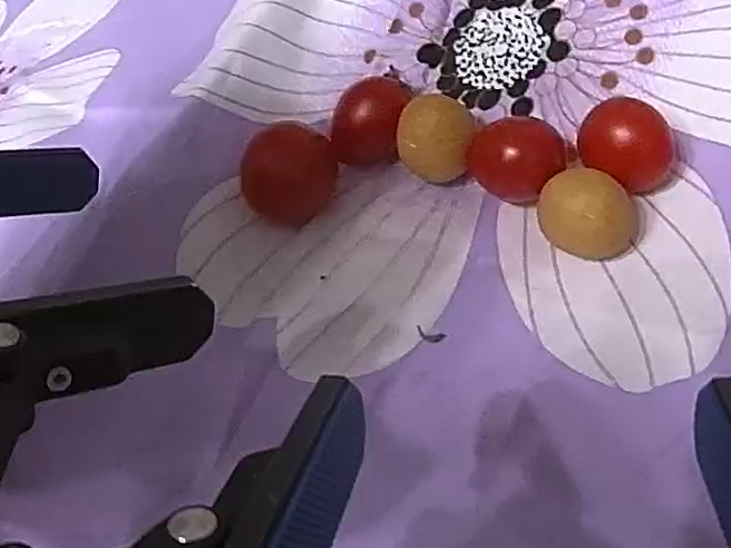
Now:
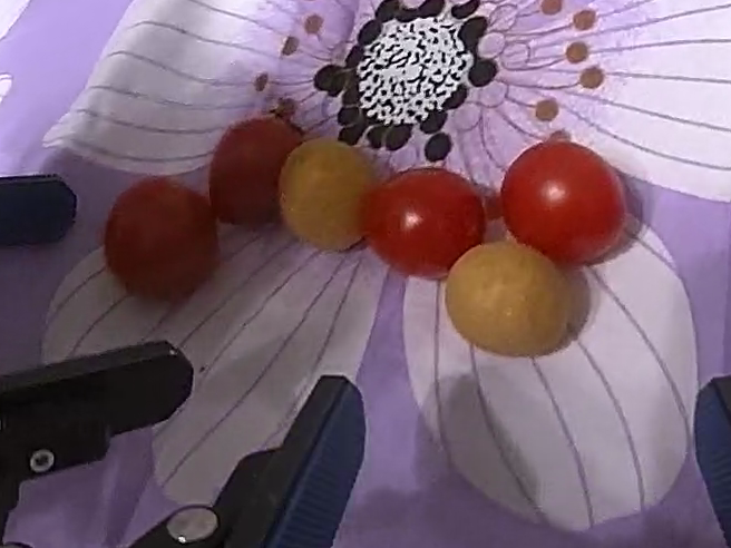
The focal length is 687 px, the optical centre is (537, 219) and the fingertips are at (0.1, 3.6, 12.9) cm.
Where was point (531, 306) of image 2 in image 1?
[607, 212]
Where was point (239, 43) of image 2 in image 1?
[348, 24]
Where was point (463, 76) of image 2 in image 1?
[542, 53]
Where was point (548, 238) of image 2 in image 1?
[617, 169]
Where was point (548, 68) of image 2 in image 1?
[610, 48]
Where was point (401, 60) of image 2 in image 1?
[491, 40]
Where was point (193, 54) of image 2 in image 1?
[308, 31]
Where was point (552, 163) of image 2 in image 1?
[618, 112]
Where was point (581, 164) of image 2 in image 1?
[641, 114]
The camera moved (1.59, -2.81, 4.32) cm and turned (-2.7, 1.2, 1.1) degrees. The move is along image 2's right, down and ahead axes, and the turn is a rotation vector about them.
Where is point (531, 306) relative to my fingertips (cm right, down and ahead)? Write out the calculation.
Same point in image 1: (607, 212)
Lens distortion: small
With the camera's turn undone = (607, 212) rotated by (2.7, -1.2, -1.1) degrees = (592, 178)
Disparity in y = 178 − 306 = -128 px
Pixels from centre = 178 − 219 = -41 px
Depth = (focal length × move down − pixels from centre × move ahead) / disparity = (687 × (-2.81) − (-41) × 4.32) / (-128) = (-1930.47 − (-177.12)) / (-128) = -1753.35 / (-128) = 13.7 cm
Right of the camera = (x − centre x) × depth / focal length = (531 − 537) × 13.7 / 687 = -0.1 cm
Down from the camera = (y − centre y) × depth / focal length = (306 − 219) × 13.7 / 687 = 1.7 cm
Offset = (right, down, depth) − fingertips = (-0.1, 1.7, 13.7) − (0.1, 3.6, 12.9) = (-0.2, -1.9, 0.8) cm
Would closing now pinch that exact spot? maybe
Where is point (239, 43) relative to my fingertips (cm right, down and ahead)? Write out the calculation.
Same point in image 1: (348, 24)
Lens distortion: too large to triangulate
Estimated depth ≈ 19.5 cm
Right of the camera ≈ -9.3 cm
Down from the camera ≈ -5.5 cm
Offset = (right, down, depth) − fingertips = (-9.3, -5.5, 19.5) − (0.1, 3.6, 12.9) = (-9.4, -9.1, 6.6) cm
Would closing now pinch that exact spot? no
